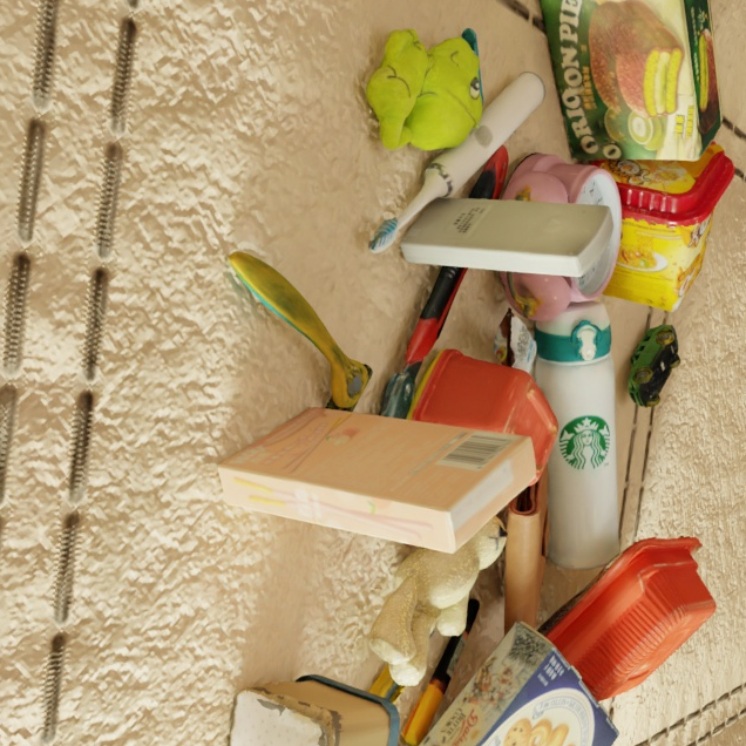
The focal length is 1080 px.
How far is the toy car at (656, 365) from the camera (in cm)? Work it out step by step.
Opposite edges: (672, 325), (633, 401)
Actual size across the view ≈ 8.4 cm
Size in the image = √((672 - 633)² + (401 - 325)²) = 85 px
Depth = focal length × actual size / size in the image = 1080 × 8.4 / 85 = 106.7 cm
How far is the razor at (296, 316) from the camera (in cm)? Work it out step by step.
Opposite edges: (241, 251), (353, 410)
Actual size across the view ≈ 11.2 cm
Size in the image = √((353 - 241)² + (410 - 251)²) = 194 px
Depth = focal length × actual size / size in the image = 1080 × 11.2 / 194 = 62.4 cm
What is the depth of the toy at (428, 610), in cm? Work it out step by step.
Opposite edges: (494, 516), (409, 685)
Actual size across the view ≈ 13.0 cm
Size in the image = √((494 - 409)² + (685 - 516)²) = 189 px
Depth = focal length × actual size / size in the image = 1080 × 13.0 / 189 = 74.3 cm
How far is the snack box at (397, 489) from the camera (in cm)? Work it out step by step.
Opposite edges: (228, 459), (513, 499)
Actual size across the view ≈ 15.7 cm
Size in the image = √((513 - 228)² + (499 - 459)²) = 288 px
Depth = focal length × actual size / size in the image = 1080 × 15.7 / 288 = 58.9 cm
